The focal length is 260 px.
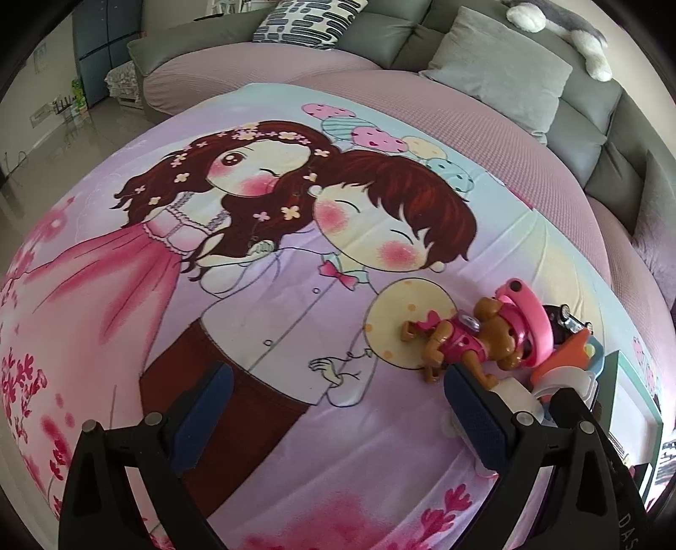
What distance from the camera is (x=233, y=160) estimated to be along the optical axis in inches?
7.82

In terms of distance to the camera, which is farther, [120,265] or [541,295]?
[541,295]

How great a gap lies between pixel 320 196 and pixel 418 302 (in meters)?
0.108

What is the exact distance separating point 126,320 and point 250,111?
0.269 meters

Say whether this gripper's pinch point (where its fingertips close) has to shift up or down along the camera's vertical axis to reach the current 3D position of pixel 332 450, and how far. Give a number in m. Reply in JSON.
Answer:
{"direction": "down", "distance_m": 0.047}

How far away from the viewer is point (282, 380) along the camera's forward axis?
0.131 m

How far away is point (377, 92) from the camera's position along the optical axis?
38.0 centimetres

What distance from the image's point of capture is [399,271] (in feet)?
0.573

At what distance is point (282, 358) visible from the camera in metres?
0.137

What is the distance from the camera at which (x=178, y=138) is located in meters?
0.211

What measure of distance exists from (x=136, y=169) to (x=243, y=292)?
0.639 ft

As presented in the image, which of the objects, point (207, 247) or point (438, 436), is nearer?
point (438, 436)

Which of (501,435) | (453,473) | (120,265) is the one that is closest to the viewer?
(501,435)

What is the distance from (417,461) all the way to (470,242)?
0.171 m

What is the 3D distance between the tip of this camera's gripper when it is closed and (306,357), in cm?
1.9

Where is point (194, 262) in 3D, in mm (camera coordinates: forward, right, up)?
(153, -94, 19)

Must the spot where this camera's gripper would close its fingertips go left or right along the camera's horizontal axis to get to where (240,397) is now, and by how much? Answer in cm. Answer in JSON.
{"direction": "left", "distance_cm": 5.0}

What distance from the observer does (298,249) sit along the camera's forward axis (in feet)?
0.564

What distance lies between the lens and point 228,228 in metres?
0.170

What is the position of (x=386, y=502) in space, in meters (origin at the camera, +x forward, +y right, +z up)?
(0.105, 0.027, -0.114)

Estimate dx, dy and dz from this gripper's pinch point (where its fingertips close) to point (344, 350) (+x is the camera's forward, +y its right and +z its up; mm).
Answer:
(15, 5, 1)

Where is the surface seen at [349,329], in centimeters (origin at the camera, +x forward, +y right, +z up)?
(15.2, 0.8, -2.3)

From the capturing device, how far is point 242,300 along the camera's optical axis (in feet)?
0.488

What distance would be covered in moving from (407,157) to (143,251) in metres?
0.259

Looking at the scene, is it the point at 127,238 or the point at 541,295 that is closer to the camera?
the point at 127,238

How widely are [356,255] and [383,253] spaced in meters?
0.020

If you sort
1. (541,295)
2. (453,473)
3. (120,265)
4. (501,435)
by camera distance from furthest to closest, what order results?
(541,295)
(120,265)
(453,473)
(501,435)
